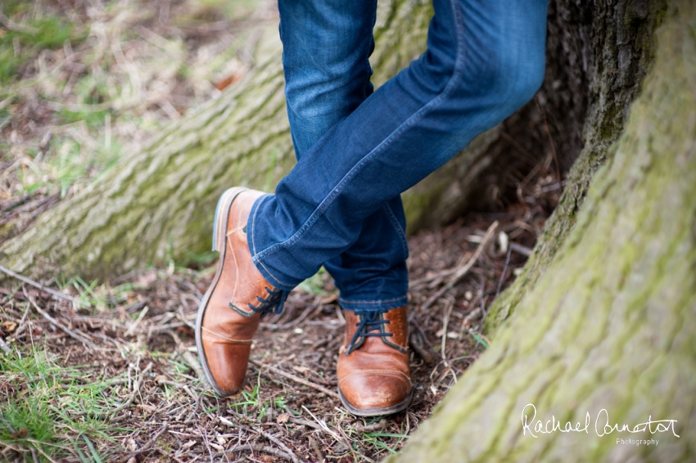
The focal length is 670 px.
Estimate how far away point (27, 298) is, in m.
1.030
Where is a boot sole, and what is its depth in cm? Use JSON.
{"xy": [204, 303], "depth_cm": 99.2}
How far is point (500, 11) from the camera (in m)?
0.722
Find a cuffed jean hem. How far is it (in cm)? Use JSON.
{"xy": [259, 262], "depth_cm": 91.4}
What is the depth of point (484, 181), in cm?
132.7
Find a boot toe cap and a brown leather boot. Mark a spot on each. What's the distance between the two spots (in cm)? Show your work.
Boot toe cap: pixel (376, 389), depth ≈ 91.8 cm
Brown leather boot: pixel (232, 298), depth ≈ 96.2 cm
Offset in the image plane ≈ 23.7 cm
Depth offset = 96.2 − 91.8 = 4.4 cm
Straight-line distance = √(offset in the image plane² + depth offset²) = √(23.7² + 4.4²) = 24.1 cm
